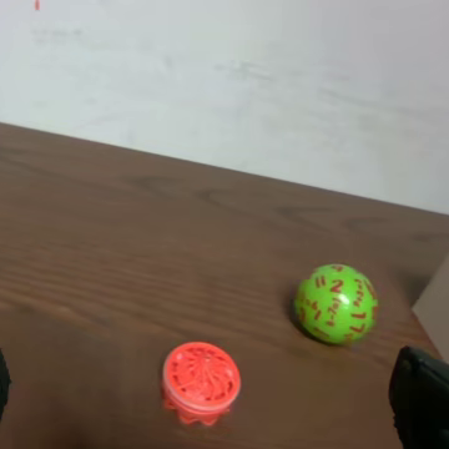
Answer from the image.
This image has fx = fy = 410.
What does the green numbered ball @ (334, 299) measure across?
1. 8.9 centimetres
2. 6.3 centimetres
2
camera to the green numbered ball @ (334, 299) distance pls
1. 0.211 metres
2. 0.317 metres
2
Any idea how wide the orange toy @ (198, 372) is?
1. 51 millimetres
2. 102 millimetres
1
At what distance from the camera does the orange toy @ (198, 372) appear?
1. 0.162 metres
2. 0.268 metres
2
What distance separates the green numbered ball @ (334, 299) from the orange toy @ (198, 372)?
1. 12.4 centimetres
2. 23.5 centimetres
1
